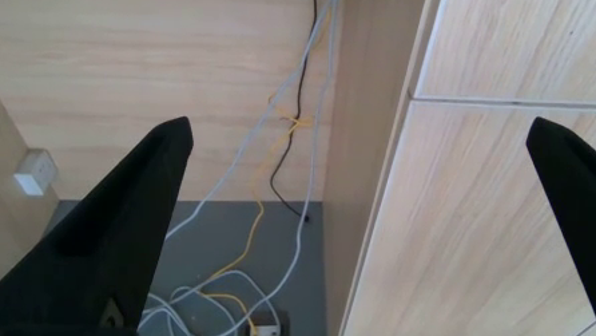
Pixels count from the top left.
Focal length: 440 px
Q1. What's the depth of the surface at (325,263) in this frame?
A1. ~47.0 inches

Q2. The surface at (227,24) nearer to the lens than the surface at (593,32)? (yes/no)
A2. No

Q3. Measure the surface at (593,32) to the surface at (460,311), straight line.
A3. ~20.1 inches

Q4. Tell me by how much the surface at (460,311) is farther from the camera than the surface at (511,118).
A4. ~11.4 inches

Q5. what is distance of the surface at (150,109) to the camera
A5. ~42.2 inches

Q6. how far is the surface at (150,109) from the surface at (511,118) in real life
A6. ~33.6 inches

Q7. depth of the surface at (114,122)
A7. ~43.7 inches

